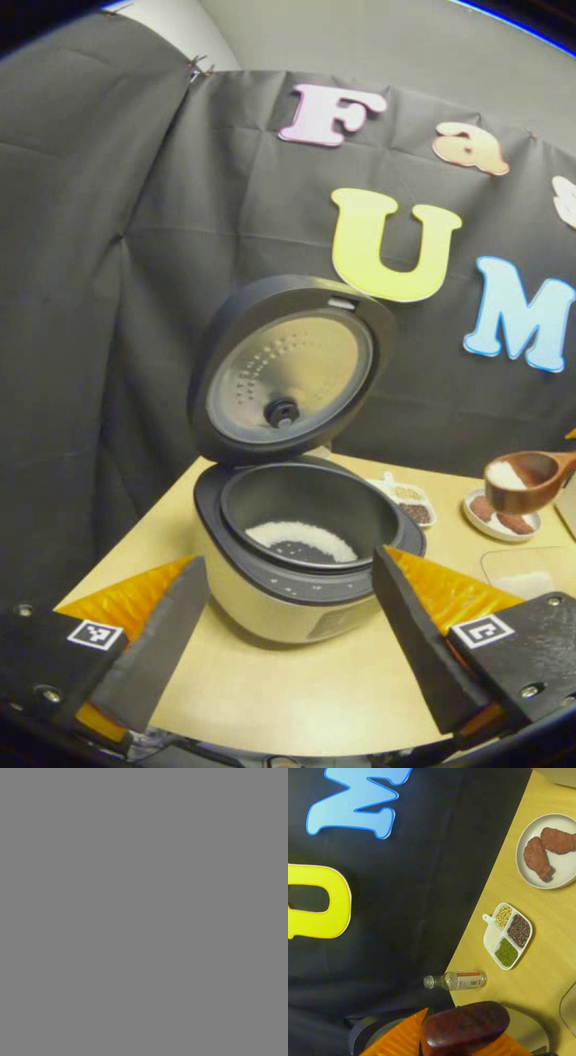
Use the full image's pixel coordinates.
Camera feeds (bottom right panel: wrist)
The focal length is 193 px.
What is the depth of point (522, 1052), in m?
0.07
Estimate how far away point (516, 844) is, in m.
0.49
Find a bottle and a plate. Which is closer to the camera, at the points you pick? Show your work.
Bottle: pixel (456, 980), depth ≈ 58.2 cm
Plate: pixel (552, 851), depth ≈ 35.6 cm
Comparison: 35.6 < 58.2
Answer: plate
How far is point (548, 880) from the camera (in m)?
0.39
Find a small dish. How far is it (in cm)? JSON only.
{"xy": [508, 935], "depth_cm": 51.2}
